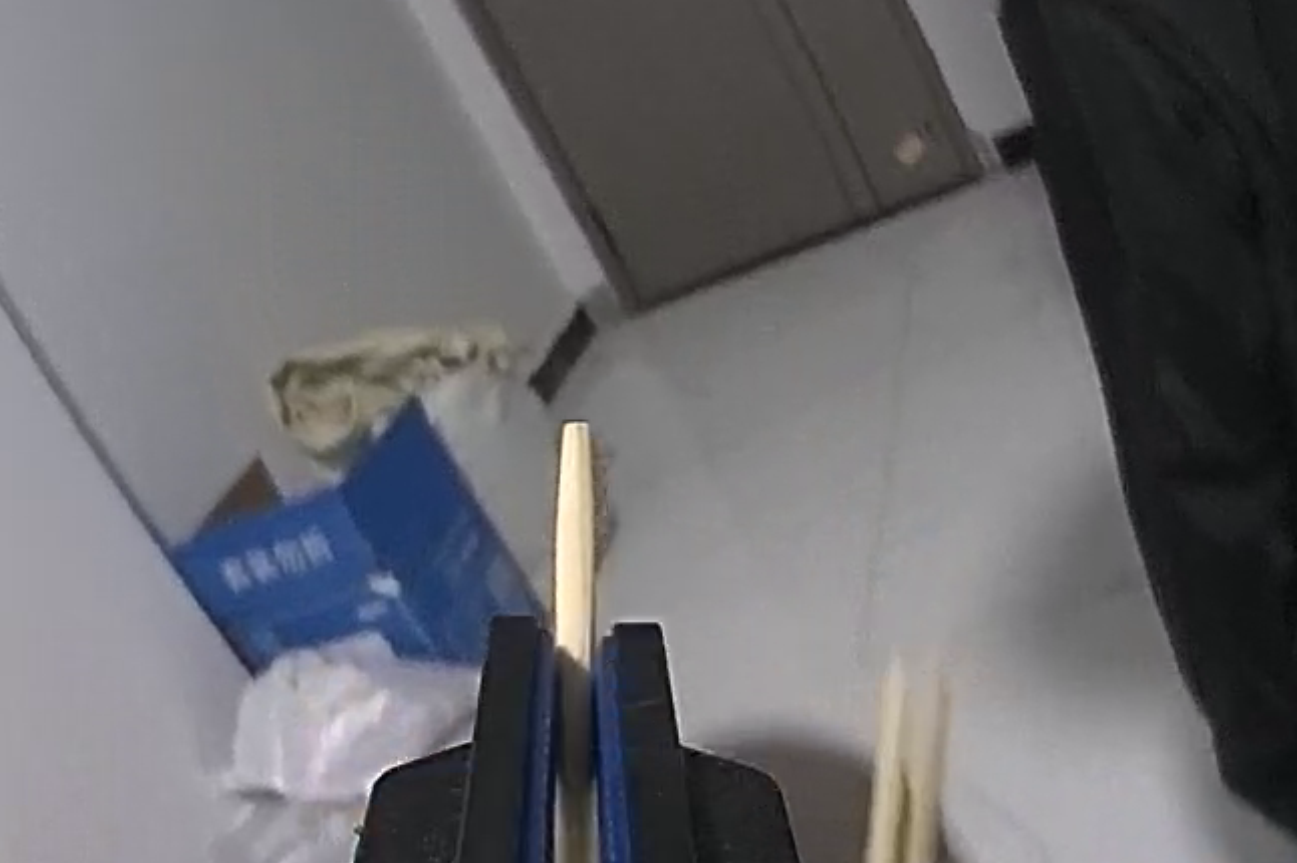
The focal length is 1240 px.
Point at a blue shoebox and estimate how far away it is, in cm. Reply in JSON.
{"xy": [402, 558], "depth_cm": 140.5}
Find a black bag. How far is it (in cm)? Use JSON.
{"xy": [1249, 161], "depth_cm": 32.5}
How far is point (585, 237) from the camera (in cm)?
271.9
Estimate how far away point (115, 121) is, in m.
1.644
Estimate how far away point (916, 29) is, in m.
2.339
